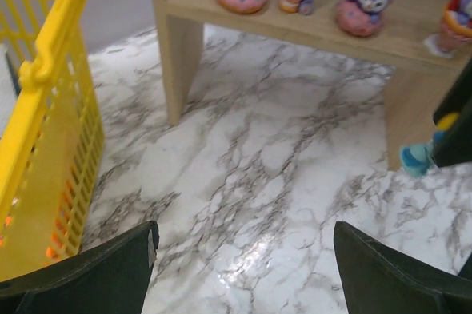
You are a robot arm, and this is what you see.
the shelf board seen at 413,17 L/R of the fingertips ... Right
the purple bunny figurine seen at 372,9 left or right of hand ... Right
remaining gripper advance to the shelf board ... 13.6 inches
